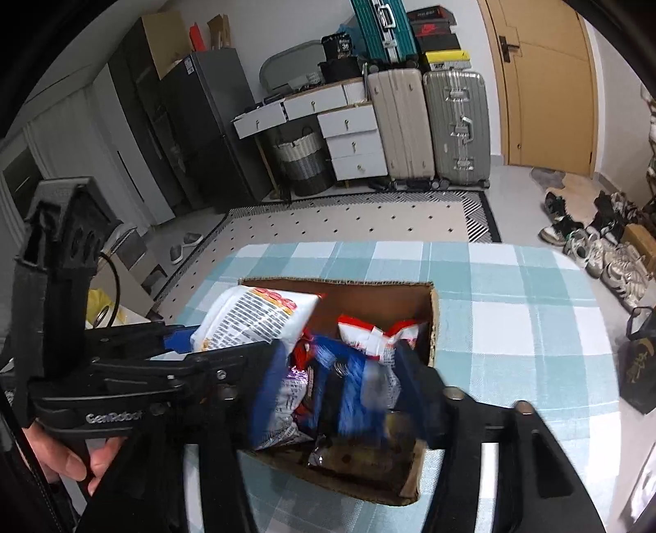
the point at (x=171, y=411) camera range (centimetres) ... 6.0
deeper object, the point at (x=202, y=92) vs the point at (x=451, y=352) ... point at (x=202, y=92)
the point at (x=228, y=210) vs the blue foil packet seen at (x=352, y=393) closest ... blue foil packet seen at (x=352, y=393)
